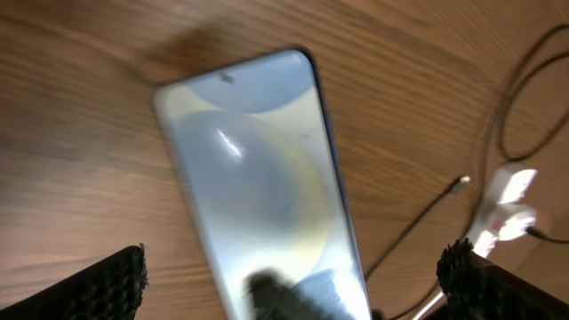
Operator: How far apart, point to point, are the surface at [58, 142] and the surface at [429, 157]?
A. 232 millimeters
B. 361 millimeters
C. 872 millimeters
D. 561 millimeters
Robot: B. 361 millimeters
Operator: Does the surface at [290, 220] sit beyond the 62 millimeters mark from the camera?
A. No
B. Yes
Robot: B. Yes
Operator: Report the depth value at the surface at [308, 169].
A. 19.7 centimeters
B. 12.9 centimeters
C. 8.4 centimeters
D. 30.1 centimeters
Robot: B. 12.9 centimeters
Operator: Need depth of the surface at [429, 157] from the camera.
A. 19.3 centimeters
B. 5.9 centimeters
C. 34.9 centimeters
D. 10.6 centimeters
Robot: C. 34.9 centimeters
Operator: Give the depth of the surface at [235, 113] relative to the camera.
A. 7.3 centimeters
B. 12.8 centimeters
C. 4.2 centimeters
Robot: B. 12.8 centimeters
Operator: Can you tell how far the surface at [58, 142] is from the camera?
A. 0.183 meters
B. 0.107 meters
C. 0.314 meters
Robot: A. 0.183 meters
